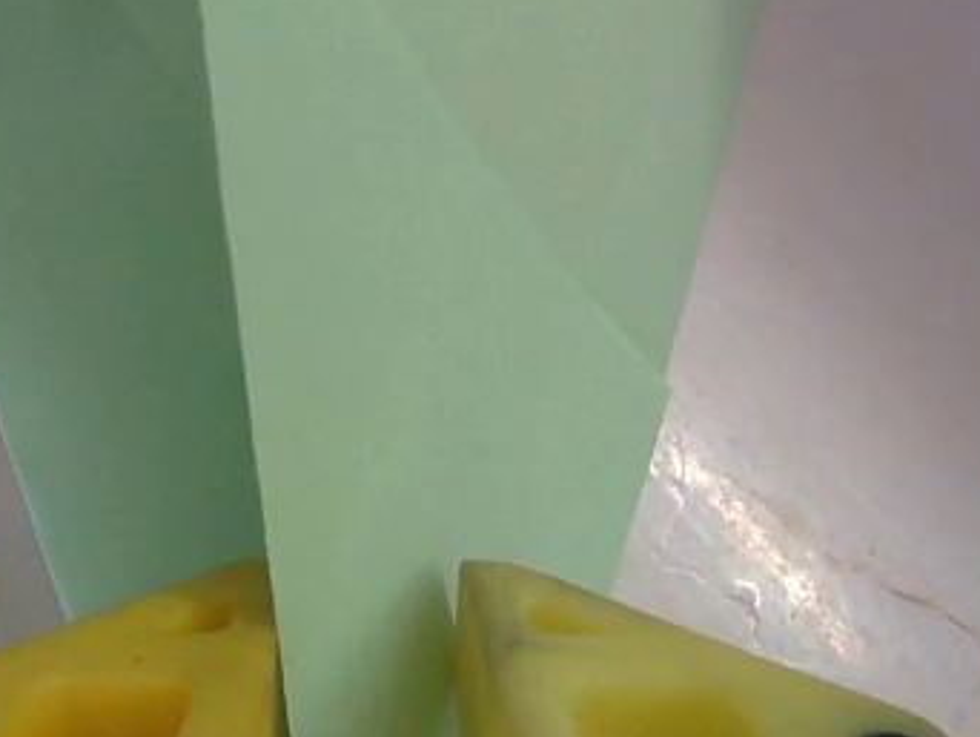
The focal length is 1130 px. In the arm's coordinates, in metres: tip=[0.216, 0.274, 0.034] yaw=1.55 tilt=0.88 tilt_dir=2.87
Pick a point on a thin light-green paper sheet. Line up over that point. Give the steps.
Thin light-green paper sheet: pixel (313, 141)
Spot straight below the gripper: (386, 615)
Offset right in the image ≈ -0.012 m
Offset up in the image ≈ 0.034 m
Image right, in the arm's axes = (cos(yaw), sin(yaw)) = (cos(1.55), sin(1.55)) = (0.021, 1.000)
Image up, in the arm's axes = (-sin(yaw), cos(yaw)) = (-1.000, 0.021)
Move = offset right × image right + offset up × image up = -0.012 × (0.021, 1.000) + 0.034 × (-1.000, 0.021) = (-0.034, -0.011) m
New position = tip + move = (0.216, 0.274) + (-0.034, -0.011) = (0.182, 0.263) m
Distance to move = √((-0.034)² + (-0.011)²) = 0.036 m
Lined up to begin with (within 0.02 m)? 0.036 ≥ 0.02, so no
